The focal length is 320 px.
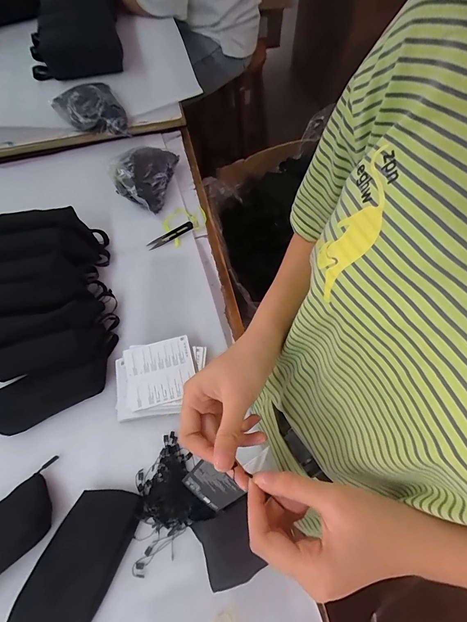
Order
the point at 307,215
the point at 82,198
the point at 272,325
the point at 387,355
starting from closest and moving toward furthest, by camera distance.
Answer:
the point at 387,355
the point at 272,325
the point at 307,215
the point at 82,198

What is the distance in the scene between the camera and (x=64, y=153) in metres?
0.762

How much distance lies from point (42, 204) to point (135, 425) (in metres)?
0.634

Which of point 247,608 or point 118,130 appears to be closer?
point 247,608

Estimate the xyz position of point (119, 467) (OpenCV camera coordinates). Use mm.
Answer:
(-174, 239, 496)

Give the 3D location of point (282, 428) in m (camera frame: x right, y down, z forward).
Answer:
(0.055, 0.132, 0.363)

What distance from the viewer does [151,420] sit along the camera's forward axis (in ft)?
1.706

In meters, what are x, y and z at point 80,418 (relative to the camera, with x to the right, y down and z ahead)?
(-0.246, 0.173, 0.521)

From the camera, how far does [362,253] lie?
214mm

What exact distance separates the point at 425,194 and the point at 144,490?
1.632 ft

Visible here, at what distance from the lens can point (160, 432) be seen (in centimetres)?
51.3

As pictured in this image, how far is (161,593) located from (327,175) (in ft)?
1.787

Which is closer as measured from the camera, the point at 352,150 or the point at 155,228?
the point at 352,150

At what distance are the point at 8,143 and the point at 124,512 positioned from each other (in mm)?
793

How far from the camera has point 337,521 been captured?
0.687 ft

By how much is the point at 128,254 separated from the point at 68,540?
46.8 cm

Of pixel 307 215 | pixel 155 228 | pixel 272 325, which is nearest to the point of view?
pixel 272 325

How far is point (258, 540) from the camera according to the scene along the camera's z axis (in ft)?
0.703

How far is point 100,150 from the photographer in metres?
0.795

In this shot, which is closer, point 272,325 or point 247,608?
point 272,325

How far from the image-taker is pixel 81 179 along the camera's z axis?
0.825m

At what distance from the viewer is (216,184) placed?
98.4 cm

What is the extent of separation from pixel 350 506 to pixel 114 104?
0.858 metres
